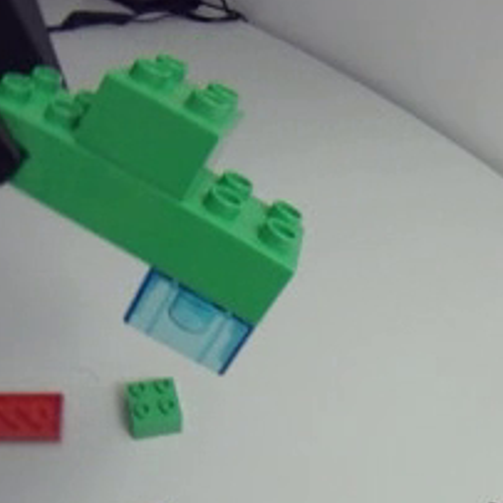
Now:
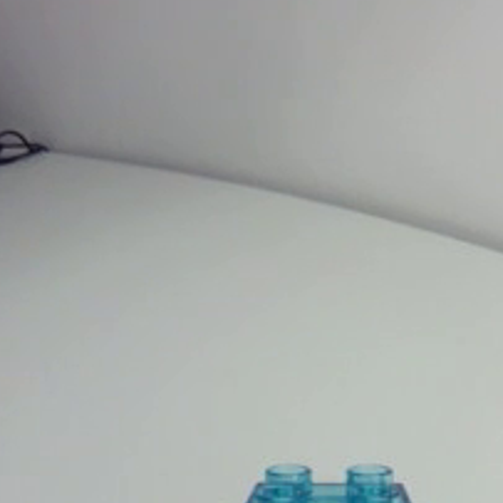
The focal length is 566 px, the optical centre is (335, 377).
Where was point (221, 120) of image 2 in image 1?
[434, 64]
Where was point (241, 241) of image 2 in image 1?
[428, 189]
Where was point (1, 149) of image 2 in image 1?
[200, 6]
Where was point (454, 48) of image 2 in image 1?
out of view
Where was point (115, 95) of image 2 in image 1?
out of view
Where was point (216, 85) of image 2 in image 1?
[440, 32]
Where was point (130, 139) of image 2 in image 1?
[336, 44]
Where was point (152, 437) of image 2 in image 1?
[339, 354]
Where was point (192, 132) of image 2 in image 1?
[401, 62]
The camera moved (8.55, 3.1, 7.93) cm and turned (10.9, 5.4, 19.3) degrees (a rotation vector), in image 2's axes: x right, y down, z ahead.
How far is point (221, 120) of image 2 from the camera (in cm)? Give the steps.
Same point in image 1: (434, 64)
Lens distortion: too large to triangulate
Depth by eye: about 64.6 cm
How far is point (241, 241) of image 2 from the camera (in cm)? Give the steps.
Same point in image 1: (428, 189)
Lens distortion: too large to triangulate
Depth by eye: about 55.4 cm
